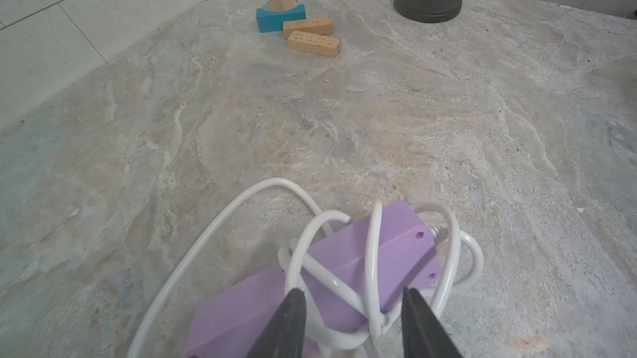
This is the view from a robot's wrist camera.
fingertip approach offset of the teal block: 385 mm
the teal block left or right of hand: Left
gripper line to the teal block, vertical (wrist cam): Up by 53 mm
